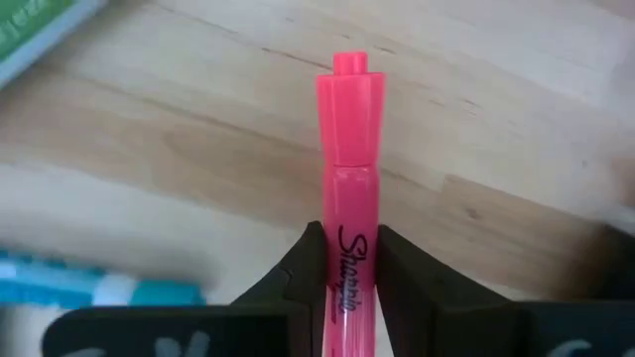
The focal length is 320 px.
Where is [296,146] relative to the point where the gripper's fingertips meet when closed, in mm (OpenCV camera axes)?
(-19, -32, 16)

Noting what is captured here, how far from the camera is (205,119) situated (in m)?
0.120

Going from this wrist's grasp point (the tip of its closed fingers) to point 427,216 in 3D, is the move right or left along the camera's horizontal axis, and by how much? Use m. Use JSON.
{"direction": "right", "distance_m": 0.036}

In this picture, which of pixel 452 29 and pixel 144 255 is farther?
pixel 144 255

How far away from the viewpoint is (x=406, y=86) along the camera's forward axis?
0.397ft

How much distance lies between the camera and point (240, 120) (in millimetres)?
121

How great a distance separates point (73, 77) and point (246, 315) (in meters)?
0.120

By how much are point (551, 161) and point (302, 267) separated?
12.2 centimetres

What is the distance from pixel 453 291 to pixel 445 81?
86mm

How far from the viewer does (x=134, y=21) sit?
0.108 meters

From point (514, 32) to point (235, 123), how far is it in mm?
108

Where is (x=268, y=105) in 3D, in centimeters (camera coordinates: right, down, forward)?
(-1.9, -2.8, 12.0)

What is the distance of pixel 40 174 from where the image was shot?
122mm

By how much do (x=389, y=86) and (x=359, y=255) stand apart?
0.065 metres

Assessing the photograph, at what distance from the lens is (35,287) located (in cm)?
11.8

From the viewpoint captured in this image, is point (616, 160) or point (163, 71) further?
point (616, 160)

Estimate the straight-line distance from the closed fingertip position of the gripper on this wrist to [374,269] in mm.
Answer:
17

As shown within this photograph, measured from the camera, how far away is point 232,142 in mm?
123

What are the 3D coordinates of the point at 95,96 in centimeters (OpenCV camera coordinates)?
(-8.0, -3.0, 11.4)

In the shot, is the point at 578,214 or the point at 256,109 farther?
the point at 578,214

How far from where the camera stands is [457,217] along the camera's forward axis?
0.140 metres

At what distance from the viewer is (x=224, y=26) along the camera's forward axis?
11.0 centimetres

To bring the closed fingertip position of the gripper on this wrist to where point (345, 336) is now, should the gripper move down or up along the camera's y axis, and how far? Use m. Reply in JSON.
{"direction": "down", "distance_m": 0.028}

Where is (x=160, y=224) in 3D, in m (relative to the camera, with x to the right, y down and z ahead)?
(-0.065, 0.018, 0.132)
